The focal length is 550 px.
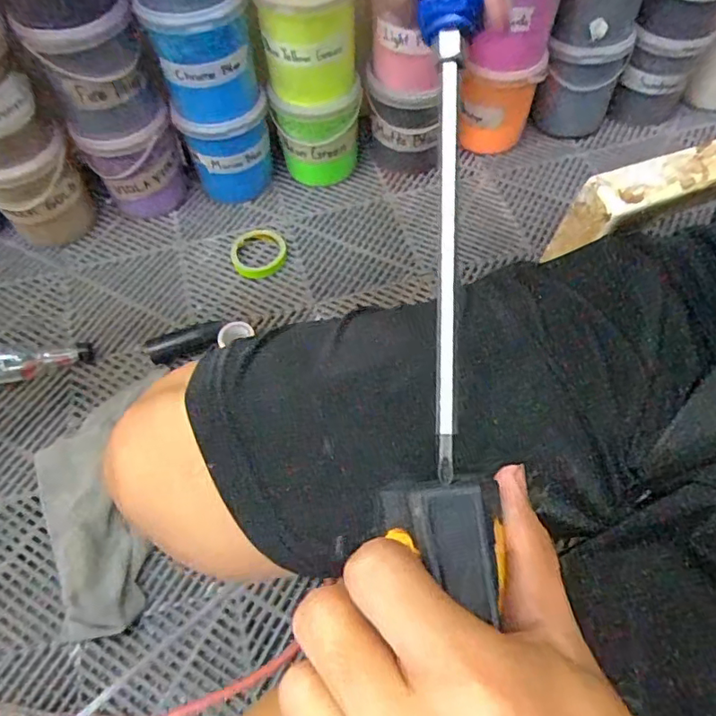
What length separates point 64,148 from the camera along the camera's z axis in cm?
86.8

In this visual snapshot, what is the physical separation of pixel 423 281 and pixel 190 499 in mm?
740

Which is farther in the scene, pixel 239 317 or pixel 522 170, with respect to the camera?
pixel 522 170

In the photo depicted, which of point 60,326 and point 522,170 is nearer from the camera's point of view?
point 60,326

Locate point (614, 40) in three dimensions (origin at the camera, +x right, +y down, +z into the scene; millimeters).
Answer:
(437, -541, 938)

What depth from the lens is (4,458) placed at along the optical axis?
78.6cm

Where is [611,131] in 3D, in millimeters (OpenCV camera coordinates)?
(507, -453, 1101)

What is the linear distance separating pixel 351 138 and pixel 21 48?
0.504m

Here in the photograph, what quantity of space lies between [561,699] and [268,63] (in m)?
0.929

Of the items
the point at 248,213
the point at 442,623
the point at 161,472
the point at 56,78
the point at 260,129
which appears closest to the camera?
the point at 442,623

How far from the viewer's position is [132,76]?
0.812 meters

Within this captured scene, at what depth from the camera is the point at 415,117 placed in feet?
3.113

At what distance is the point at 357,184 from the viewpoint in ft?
3.450

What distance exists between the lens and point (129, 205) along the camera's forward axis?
0.989 meters

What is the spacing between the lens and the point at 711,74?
107.1 cm

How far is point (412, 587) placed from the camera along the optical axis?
144 mm

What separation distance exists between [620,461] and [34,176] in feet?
3.122

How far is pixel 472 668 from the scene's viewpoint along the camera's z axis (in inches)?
5.25

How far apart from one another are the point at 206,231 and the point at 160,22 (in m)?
0.338

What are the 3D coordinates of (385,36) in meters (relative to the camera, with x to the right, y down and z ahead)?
(0.041, -0.485, 0.829)

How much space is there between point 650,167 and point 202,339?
653mm

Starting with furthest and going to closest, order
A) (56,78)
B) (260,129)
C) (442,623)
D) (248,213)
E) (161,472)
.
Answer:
(248,213), (260,129), (56,78), (161,472), (442,623)

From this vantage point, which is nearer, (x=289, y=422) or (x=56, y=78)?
(x=289, y=422)
